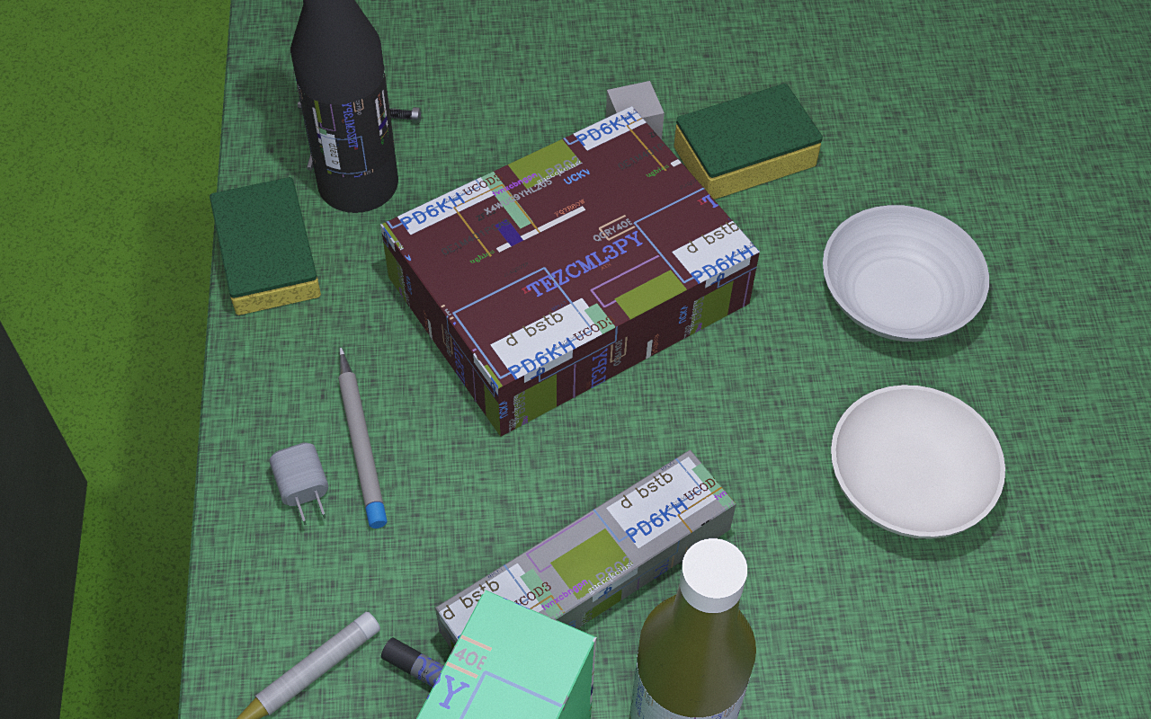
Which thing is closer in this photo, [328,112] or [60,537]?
[328,112]

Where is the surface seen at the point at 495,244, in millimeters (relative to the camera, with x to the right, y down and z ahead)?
(-53, -77, 999)

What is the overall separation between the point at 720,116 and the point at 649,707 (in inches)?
19.22

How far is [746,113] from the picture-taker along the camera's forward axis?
1106 mm

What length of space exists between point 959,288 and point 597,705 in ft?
1.296

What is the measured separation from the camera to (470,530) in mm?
952

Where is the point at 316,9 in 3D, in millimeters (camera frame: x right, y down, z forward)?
(-164, -222, 944)

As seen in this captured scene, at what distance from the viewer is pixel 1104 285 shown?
106.6 centimetres

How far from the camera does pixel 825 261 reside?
1.034 meters

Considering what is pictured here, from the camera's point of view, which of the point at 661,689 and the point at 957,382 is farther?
the point at 957,382

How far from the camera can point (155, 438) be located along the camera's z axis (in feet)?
6.334

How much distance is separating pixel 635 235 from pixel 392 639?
0.313m

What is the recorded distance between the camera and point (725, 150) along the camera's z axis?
108.6 centimetres

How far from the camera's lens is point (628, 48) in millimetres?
1187

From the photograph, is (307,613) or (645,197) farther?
(645,197)

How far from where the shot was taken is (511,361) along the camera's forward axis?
3.111ft

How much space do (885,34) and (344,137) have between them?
45.7 centimetres
